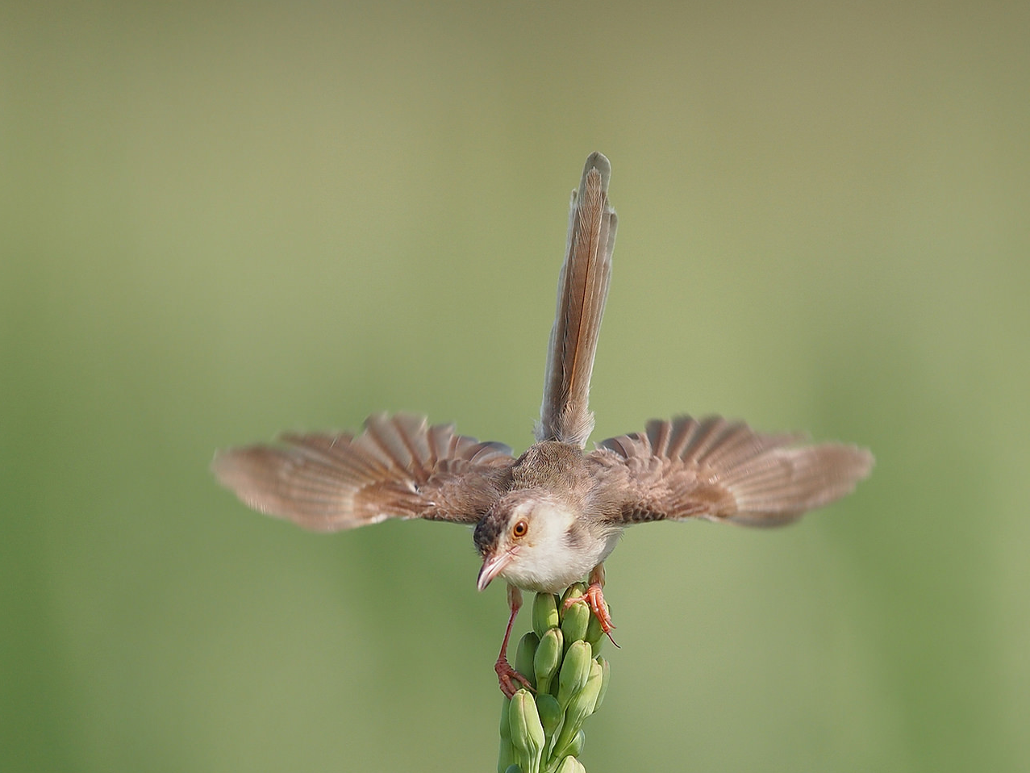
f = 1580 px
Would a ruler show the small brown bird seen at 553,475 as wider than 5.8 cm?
Yep.
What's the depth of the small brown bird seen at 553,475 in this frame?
39.9 cm.
